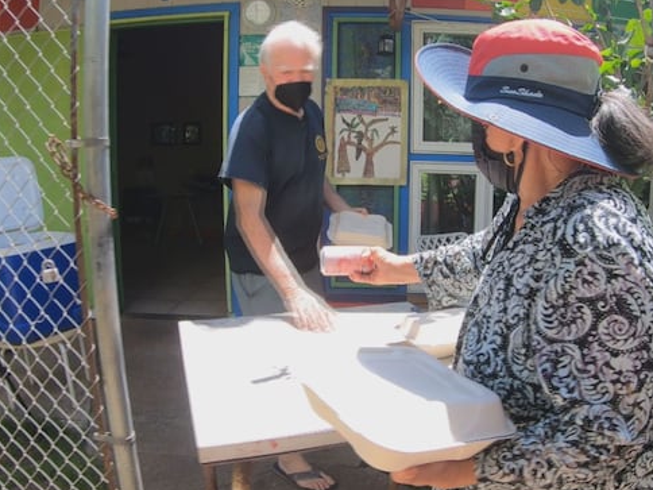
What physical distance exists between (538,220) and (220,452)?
0.86 metres

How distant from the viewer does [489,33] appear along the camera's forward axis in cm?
135

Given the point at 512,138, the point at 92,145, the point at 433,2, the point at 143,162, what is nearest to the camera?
the point at 512,138

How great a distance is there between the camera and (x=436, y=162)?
545cm

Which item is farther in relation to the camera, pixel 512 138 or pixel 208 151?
pixel 208 151

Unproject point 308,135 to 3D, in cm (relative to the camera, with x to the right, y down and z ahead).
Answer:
(-8, -47, 300)

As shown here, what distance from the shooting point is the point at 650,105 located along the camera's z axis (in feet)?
7.42

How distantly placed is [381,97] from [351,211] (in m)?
2.79

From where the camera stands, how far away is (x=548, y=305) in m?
1.17

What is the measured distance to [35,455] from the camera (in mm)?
3510

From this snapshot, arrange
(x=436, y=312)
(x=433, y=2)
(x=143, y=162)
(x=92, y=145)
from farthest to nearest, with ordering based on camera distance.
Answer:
(x=143, y=162) > (x=433, y=2) > (x=436, y=312) > (x=92, y=145)

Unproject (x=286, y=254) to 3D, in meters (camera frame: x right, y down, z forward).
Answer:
(-0.16, 0.04, 2.92)

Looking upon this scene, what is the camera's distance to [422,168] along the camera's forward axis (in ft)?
17.9

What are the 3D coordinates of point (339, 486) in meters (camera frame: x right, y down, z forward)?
(0.06, 1.10, 3.16)

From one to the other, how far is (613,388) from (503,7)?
2.07m

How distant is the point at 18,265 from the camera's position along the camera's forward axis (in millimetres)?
3379

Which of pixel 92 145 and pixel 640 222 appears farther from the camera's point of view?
pixel 92 145

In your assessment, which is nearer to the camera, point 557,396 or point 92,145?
point 557,396

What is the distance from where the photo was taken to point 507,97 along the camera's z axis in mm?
1306

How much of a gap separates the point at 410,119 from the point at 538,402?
14.4ft

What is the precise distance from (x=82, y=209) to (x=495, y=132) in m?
1.27

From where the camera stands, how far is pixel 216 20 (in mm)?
5607

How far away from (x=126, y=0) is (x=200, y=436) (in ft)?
16.5
